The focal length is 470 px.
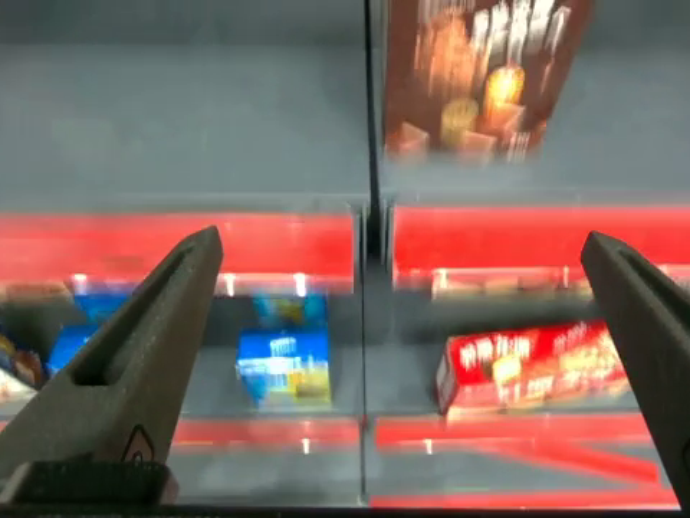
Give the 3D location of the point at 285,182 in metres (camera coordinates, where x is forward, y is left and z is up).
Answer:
(0.272, 0.034, 0.044)

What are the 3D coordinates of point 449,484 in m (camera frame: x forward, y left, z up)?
(0.673, -0.153, -0.328)

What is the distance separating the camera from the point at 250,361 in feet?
1.737

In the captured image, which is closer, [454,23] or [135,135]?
[454,23]

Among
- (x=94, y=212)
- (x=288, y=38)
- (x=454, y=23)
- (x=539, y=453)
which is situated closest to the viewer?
(x=454, y=23)

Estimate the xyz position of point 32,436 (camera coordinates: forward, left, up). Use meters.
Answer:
(0.070, 0.045, -0.026)

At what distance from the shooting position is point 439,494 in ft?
2.219

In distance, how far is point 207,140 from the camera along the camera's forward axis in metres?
0.289

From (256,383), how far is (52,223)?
357 millimetres

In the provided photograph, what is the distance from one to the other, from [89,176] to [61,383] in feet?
0.741

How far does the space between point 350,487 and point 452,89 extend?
0.624 meters

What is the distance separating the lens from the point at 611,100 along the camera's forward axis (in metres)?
0.309

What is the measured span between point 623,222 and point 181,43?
0.319 m

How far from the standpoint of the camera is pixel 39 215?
255 millimetres

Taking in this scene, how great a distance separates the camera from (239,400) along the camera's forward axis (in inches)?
24.77

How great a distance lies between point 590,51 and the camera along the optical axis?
0.338 meters

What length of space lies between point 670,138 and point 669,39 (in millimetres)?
116

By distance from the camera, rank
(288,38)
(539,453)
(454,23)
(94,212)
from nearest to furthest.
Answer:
1. (454,23)
2. (94,212)
3. (288,38)
4. (539,453)

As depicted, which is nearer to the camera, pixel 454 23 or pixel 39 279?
pixel 454 23

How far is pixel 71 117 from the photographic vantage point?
0.978ft

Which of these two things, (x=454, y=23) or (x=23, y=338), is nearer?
(x=454, y=23)

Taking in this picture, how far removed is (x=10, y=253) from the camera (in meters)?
0.264

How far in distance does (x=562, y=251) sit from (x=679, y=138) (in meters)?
0.110
